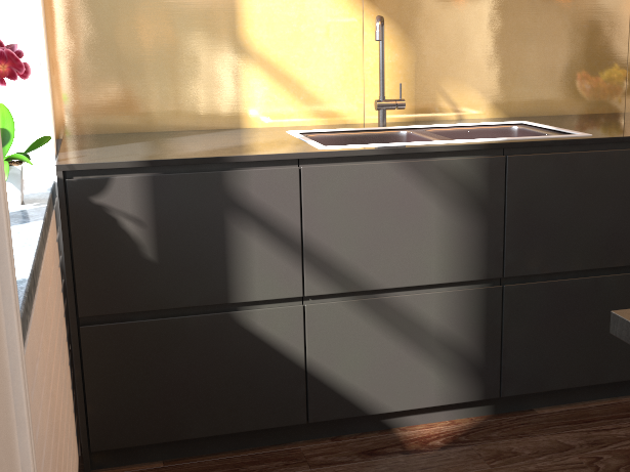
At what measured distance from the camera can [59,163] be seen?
241cm

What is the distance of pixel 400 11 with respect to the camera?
3.23m

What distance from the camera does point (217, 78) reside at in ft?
10.3

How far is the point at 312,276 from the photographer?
262cm

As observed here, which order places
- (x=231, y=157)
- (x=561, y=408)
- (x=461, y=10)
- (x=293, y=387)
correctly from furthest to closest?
(x=461, y=10) > (x=561, y=408) > (x=293, y=387) > (x=231, y=157)

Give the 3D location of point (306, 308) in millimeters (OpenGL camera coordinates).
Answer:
(-23, -212, -2634)

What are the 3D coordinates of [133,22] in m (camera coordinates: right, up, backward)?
(-0.59, 0.70, -3.04)

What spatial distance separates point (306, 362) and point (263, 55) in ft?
3.67

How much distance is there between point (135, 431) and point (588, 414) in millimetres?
1419

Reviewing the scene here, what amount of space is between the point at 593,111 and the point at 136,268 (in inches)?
76.6

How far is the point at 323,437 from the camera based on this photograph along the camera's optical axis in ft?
9.11

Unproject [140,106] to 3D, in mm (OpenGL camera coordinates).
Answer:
(-583, 434, -3098)

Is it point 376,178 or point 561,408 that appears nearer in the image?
point 376,178

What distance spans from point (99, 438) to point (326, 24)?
158cm

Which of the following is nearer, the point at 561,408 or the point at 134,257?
the point at 134,257

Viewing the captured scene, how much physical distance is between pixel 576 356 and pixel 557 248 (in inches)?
14.9

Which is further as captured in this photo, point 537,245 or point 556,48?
point 556,48

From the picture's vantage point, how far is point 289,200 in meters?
2.55

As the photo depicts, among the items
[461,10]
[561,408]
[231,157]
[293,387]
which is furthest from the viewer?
[461,10]

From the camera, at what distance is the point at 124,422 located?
2581 millimetres

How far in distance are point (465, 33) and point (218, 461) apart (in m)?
1.75

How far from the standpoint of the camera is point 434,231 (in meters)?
2.68

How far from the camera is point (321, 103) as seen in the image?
3236mm
